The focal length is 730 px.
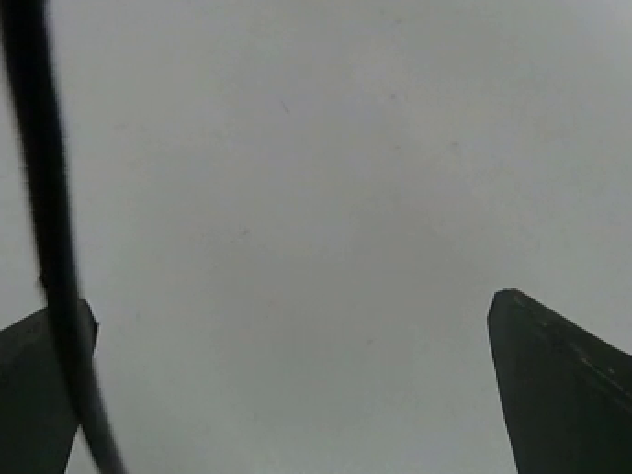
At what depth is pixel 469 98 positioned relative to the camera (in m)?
0.426

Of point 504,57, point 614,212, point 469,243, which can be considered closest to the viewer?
point 469,243

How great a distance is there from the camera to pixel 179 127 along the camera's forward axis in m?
0.384

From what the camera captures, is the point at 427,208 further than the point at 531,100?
No

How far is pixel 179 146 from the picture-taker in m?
0.379

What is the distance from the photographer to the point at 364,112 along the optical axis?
408 mm

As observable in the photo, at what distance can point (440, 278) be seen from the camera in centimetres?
37.1

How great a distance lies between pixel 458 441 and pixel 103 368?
163 millimetres

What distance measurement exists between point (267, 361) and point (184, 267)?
0.060 meters

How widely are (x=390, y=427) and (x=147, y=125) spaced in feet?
0.642

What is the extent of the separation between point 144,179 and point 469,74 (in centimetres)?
20.3

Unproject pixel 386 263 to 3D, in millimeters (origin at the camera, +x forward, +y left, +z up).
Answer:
(369, -36, -13)

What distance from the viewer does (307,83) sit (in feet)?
1.348

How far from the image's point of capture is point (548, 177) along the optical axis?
0.410 metres

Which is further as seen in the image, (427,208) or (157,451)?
(427,208)

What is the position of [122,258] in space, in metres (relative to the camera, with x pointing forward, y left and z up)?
(0.346, 0.092, -0.010)

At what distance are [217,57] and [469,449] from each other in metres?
0.246

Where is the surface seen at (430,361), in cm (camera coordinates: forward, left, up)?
(35.0, -5.5, -5.9)

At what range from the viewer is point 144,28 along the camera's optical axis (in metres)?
0.409

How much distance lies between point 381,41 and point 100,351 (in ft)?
0.795

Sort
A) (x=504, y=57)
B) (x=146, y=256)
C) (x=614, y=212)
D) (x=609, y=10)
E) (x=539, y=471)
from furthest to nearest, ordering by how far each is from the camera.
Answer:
(x=609, y=10) > (x=504, y=57) > (x=614, y=212) > (x=146, y=256) > (x=539, y=471)

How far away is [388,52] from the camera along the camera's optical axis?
43.1 cm

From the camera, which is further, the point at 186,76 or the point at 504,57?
the point at 504,57
